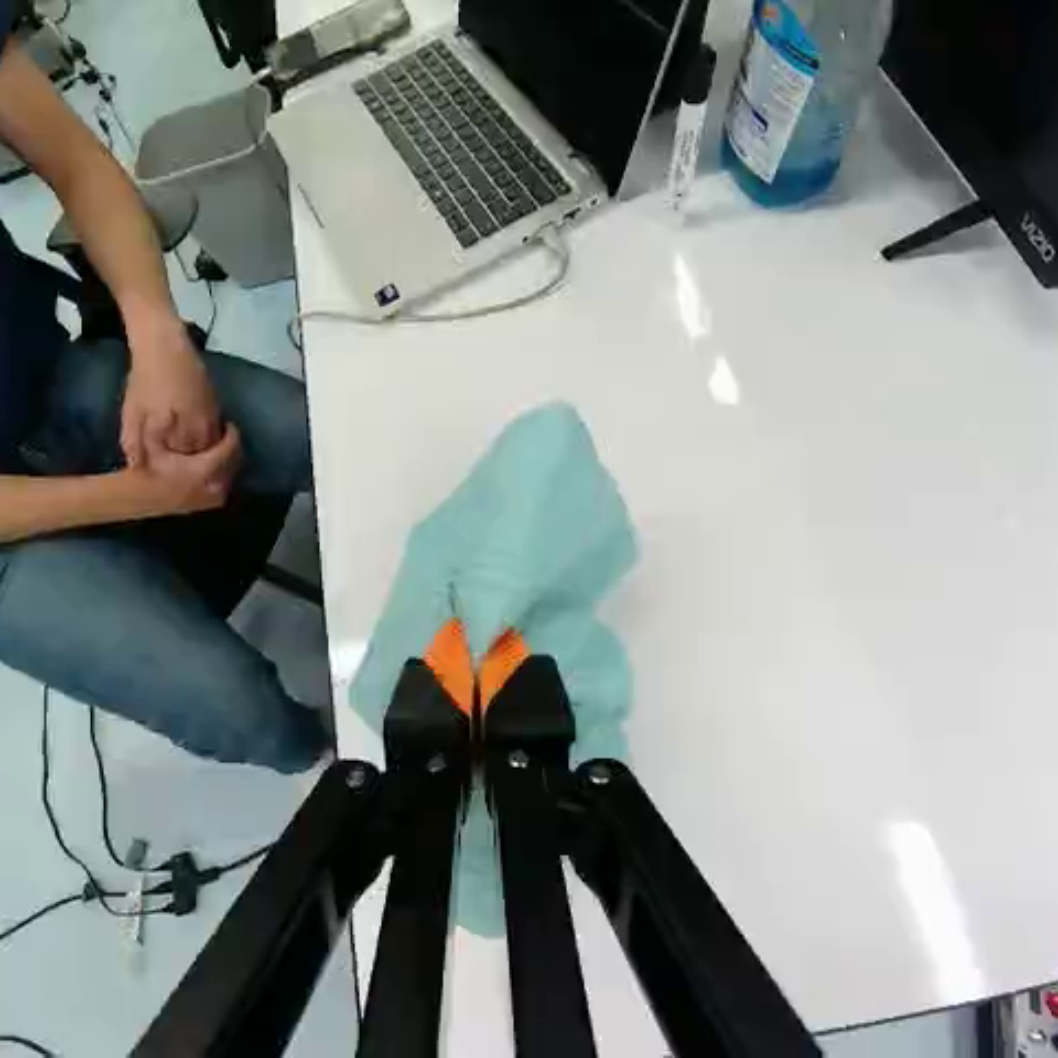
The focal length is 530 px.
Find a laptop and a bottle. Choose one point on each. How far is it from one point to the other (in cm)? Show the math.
Laptop: pixel (492, 131), depth ~ 46.6 cm
Bottle: pixel (812, 56), depth ~ 31.4 cm
Difference across the image ~ 20.4 cm
Depth difference = 46.6 - 31.4 = 15.2 cm
Straight-line distance = sqrt(difference across the image**2 + depth difference**2) = sqrt(20.4**2 + 15.2**2) = 25.4 cm
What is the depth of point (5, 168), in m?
2.016
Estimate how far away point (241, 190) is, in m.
1.299
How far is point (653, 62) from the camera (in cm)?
35.6
